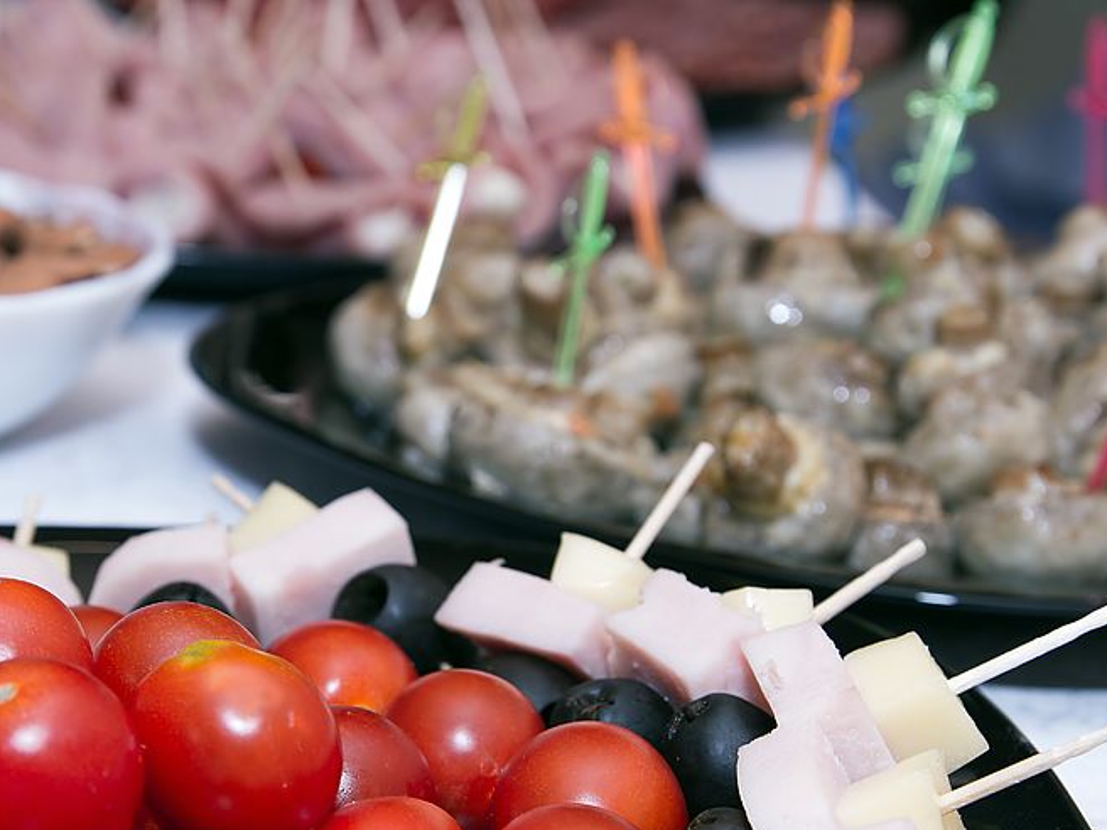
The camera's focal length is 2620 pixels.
The pink ham piece at (x=316, y=562) sits 0.448 m from the camera.
The green cocktail stick at (x=583, y=262) and the black olive at (x=405, y=614) differ in depth, and the closer of them is the black olive.
The orange cocktail stick at (x=638, y=149) sits 0.644 m from the camera.
